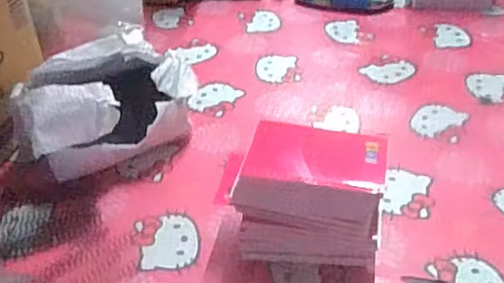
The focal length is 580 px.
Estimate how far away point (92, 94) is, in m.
0.67
